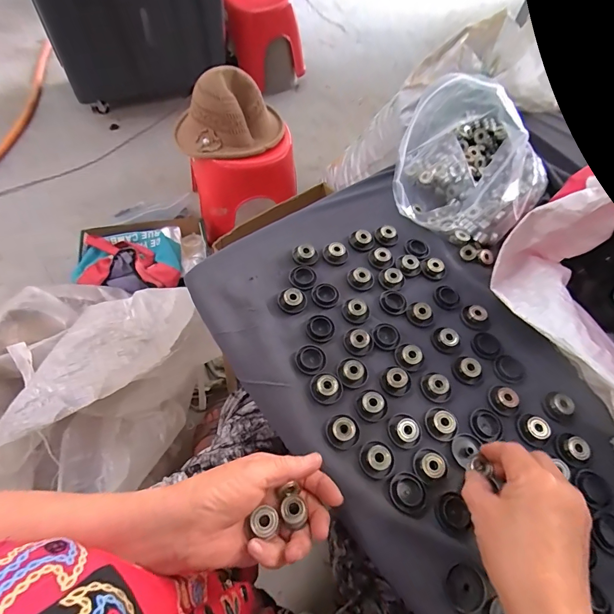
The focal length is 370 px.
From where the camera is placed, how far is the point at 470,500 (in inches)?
11.12

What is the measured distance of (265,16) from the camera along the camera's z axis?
1459 millimetres

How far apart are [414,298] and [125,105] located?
1.43m

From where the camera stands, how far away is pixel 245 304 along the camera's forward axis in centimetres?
41.9

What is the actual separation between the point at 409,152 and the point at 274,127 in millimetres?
596

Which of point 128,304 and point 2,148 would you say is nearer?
point 128,304

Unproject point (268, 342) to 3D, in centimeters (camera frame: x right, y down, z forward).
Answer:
(-4.2, 3.9, 40.4)

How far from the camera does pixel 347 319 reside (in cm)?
43.2

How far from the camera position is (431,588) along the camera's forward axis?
0.999 feet

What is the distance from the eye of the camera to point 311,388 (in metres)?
0.38

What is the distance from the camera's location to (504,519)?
0.25 m

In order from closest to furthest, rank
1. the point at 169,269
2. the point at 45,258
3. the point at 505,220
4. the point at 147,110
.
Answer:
the point at 505,220, the point at 169,269, the point at 45,258, the point at 147,110

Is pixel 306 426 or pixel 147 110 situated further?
pixel 147 110

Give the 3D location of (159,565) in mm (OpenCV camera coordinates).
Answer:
(-105, 184, 261)

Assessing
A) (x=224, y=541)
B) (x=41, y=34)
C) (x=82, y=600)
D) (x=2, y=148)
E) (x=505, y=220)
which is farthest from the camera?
(x=41, y=34)

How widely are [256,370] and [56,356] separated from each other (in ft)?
0.96

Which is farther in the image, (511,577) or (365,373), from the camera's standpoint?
(365,373)

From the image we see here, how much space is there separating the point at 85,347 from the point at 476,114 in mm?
651

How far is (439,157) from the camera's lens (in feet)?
1.83

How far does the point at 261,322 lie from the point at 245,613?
0.909 ft

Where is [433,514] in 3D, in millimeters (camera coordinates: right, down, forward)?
(114, 187, 331)

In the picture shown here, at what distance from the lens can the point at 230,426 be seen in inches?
17.02

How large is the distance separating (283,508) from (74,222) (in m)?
1.15
